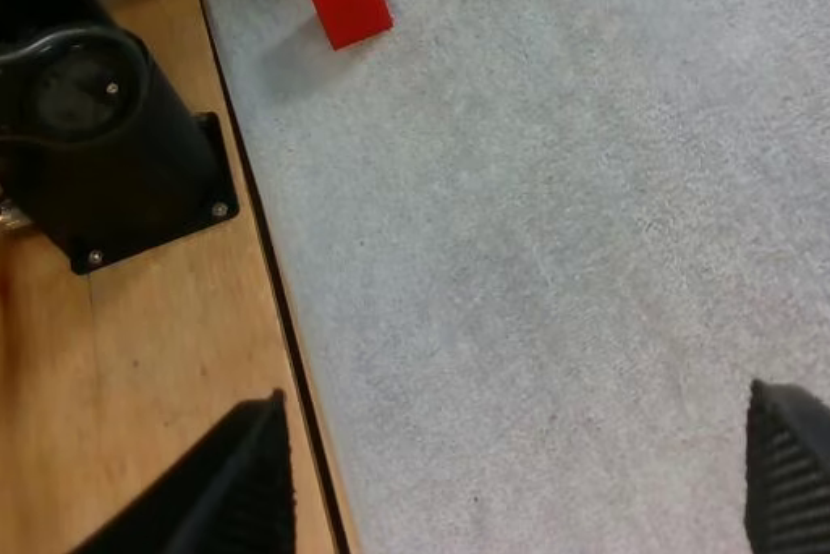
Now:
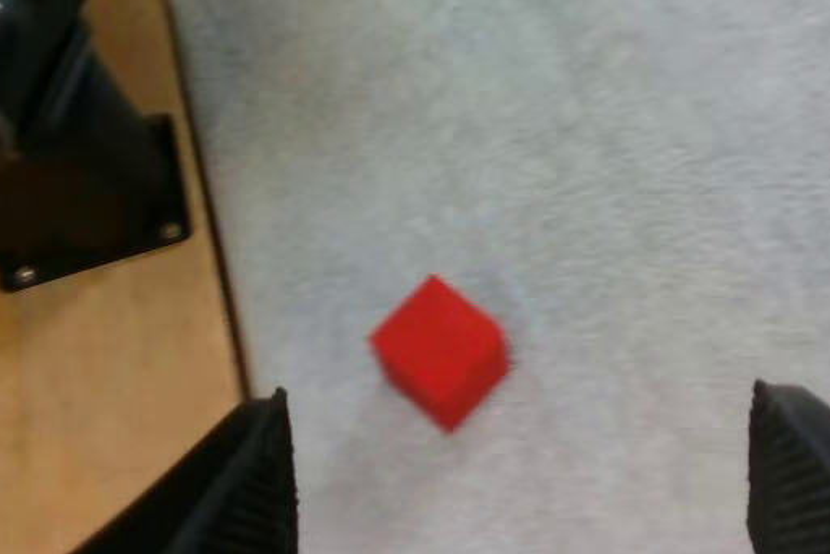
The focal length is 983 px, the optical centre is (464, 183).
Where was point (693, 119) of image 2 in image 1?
[680, 77]
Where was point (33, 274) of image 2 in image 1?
[101, 257]
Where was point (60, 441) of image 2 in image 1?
[133, 391]
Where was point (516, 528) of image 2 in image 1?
[533, 436]
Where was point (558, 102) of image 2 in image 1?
[558, 73]
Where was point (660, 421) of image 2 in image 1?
[658, 338]
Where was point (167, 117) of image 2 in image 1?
[212, 114]
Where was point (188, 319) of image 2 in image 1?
[238, 282]
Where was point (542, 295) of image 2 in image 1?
[549, 239]
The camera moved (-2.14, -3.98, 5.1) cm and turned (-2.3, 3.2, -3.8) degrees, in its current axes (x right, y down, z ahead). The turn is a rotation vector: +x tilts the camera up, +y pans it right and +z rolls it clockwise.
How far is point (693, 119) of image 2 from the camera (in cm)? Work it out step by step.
Match in image 1: (680, 77)
Lens distortion: small
With the camera's turn undone = (680, 77) rotated by (2.3, -3.2, 3.8) degrees = (632, 51)
Shift in y = 51 - 119 = -68 px
Pixels from centre = 51 - 183 = -132 px
Depth = (focal length · move down - pixels from centre · move ahead) / shift = (983 · (-3.98) - (-132) · 5.1) / (-68) = (-3912.34 - (-673.2)) / (-68) = -3239.14 / (-68) = 47.6 cm
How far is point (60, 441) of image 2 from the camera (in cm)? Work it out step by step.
Match in image 1: (133, 391)
Lens distortion: small
With the camera's turn undone = (133, 391) rotated by (2.3, -3.2, 3.8) degrees = (61, 330)
Shift in y = 330 - 441 = -111 px
Pixels from centre = 330 - 183 = 147 px
Depth = (focal length · move down - pixels from centre · move ahead) / shift = (983 · (-3.98) - 147 · 5.1) / (-111) = (-3912.34 - 749.7) / (-111) = -4662.04 / (-111) = 42.0 cm
